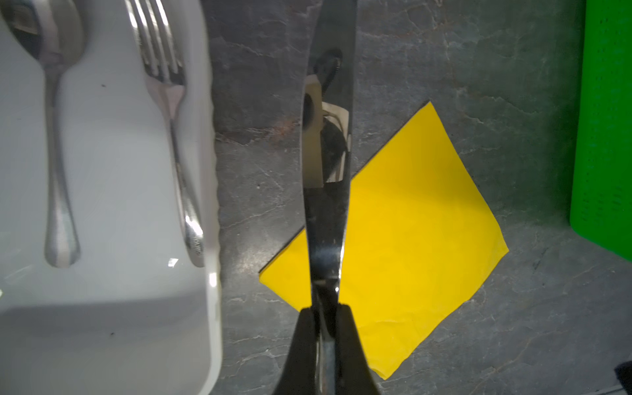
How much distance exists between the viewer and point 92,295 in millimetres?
162

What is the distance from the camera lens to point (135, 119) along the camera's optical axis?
0.143 m

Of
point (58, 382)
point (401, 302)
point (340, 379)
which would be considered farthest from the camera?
point (401, 302)

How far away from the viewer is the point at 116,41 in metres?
0.132

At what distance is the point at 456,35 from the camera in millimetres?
181

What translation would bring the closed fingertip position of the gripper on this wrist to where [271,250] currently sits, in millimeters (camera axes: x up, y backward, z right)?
(6, -94, -40)

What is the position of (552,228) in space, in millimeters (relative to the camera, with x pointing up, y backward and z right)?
(-40, -267, 281)

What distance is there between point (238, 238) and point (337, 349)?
13.2 centimetres

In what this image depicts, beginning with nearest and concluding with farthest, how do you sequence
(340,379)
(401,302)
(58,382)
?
(340,379), (58,382), (401,302)

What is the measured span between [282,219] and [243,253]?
42mm

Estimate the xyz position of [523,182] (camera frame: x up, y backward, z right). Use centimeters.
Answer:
(1.1, -23.8, 21.9)

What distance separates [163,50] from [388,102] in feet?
0.525

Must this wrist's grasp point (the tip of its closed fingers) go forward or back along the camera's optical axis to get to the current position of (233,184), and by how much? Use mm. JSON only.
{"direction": "forward", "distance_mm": 74}

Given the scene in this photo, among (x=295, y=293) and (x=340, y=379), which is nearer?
(x=340, y=379)

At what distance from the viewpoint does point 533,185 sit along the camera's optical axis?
0.792ft

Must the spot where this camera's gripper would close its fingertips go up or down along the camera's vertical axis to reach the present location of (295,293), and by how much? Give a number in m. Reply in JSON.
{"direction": "down", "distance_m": 0.033}

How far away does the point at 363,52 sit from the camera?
167 mm

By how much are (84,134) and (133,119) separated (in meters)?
0.029

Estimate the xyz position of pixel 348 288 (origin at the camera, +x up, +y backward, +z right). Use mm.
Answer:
(-86, -214, 28)

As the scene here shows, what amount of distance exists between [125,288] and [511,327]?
0.433 meters

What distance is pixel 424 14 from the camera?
171mm

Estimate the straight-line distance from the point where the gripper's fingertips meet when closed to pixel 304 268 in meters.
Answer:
0.104

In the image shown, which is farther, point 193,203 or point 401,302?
point 401,302

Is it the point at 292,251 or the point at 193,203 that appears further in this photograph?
the point at 292,251

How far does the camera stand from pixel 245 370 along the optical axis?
21.2 centimetres

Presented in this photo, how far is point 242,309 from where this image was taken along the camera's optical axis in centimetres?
19.5

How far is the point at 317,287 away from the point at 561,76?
0.996ft
